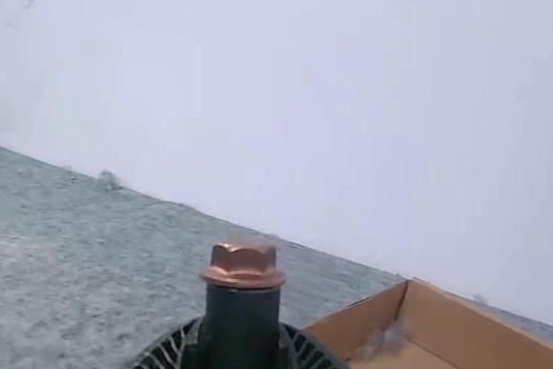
Query: Figure out the length of the sleeved bolt.
Result: 1.7 centimetres
Query: I'd like the distance from the camera to the sleeved bolt.
Result: 11.5 centimetres
Query: What width must the gripper clear to close on the sleeved bolt?
Result: 1.1 centimetres
Query: Give the depth of the sleeve relative to the camera.
Result: 11.6 centimetres
